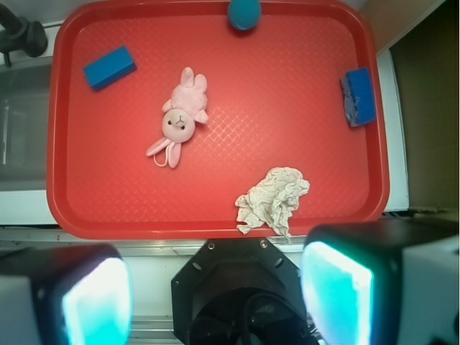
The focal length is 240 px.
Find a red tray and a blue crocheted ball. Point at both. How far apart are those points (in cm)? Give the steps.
Red tray: at (215, 215), depth: about 27.9 cm
Blue crocheted ball: at (244, 14), depth: about 27.0 cm
Gap in the image plane: about 24.1 cm
Depth gap = 27.9 - 27.0 = 0.9 cm
Distance = sqrt(gap in the image plane^2 + depth gap^2) = sqrt(24.1^2 + 0.9^2) = 24.1 cm
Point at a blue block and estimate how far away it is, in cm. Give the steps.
Pixel: (109, 67)
Edge pixels: (87, 80), (131, 56)
Size in pixels = sqrt((131 - 87)^2 + (80 - 56)^2) = 50 px
Actual size: about 6.0 cm
Distance from the camera = focal length * actual size / size in pixels = 240 * 6.0 / 50 = 28.8 cm
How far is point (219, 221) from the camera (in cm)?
27.8
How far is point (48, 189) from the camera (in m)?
0.259
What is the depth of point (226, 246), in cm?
26.2
